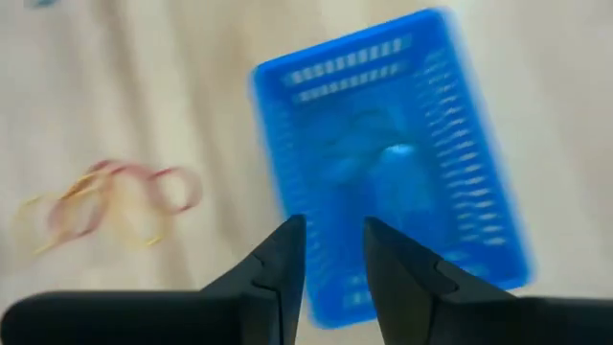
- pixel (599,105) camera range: 7.9 inches
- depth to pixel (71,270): 9.8 inches
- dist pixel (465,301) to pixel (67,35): 13.8 inches
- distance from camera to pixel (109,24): 10.4 inches
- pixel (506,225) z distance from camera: 6.1 inches
